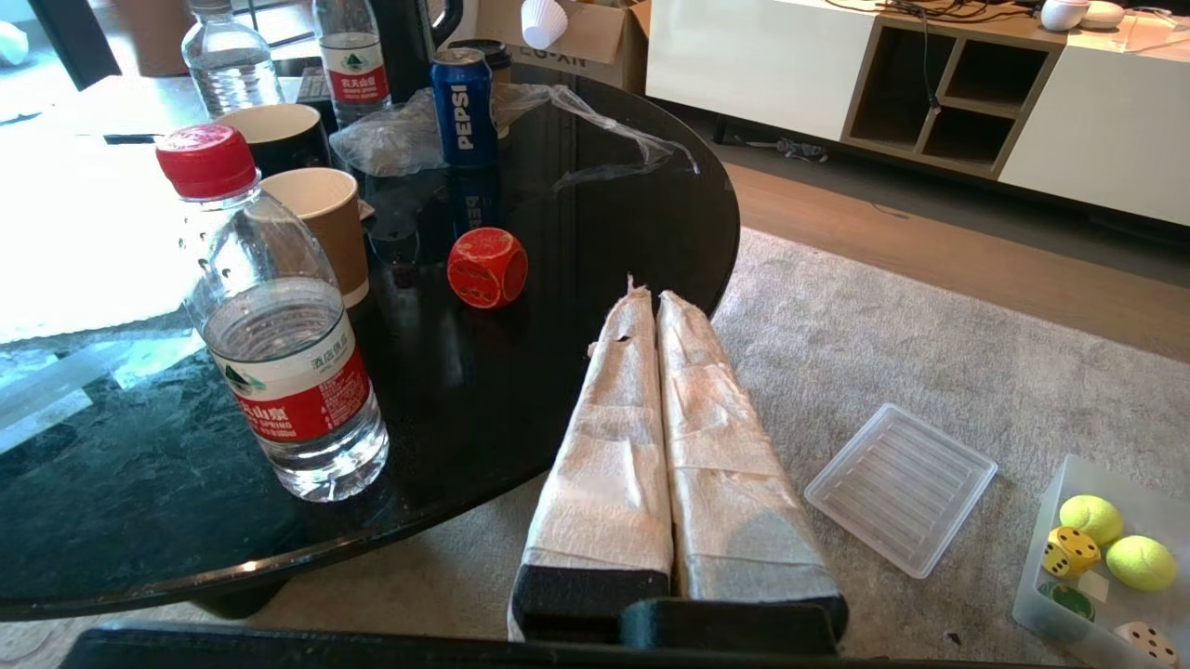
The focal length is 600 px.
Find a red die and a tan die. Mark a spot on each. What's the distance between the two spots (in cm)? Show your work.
Red die: pixel (485, 267), depth ~ 45.7 cm
Tan die: pixel (1145, 640), depth ~ 71.5 cm
Gap across the image ~ 84.8 cm
Depth gap = 71.5 - 45.7 = 25.8 cm
Total distance = sqrt(gap across the image**2 + depth gap**2) = sqrt(84.8**2 + 25.8**2) = 88.6 cm
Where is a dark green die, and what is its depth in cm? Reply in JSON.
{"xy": [1070, 599], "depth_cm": 74.3}
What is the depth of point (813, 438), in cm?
96.0
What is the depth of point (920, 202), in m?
1.585
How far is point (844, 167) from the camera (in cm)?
172.9
